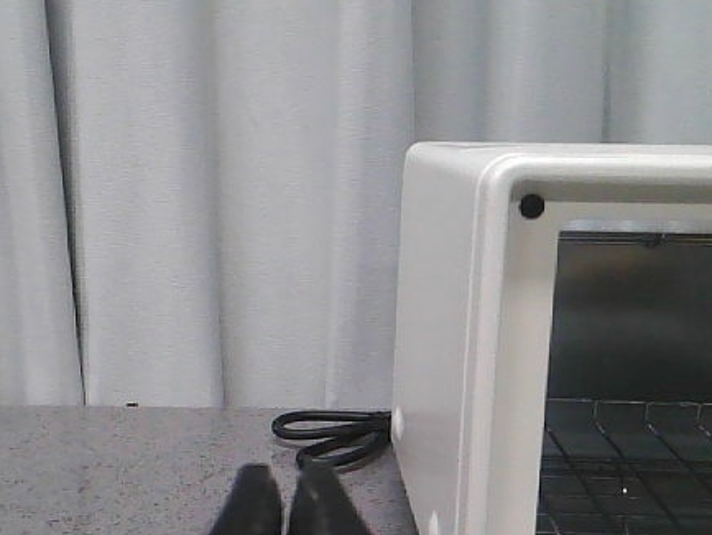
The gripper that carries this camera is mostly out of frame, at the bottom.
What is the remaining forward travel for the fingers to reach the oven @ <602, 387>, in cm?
28.2 centimeters.
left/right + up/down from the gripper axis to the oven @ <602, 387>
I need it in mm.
Right: 169 millimeters and down: 124 millimeters.
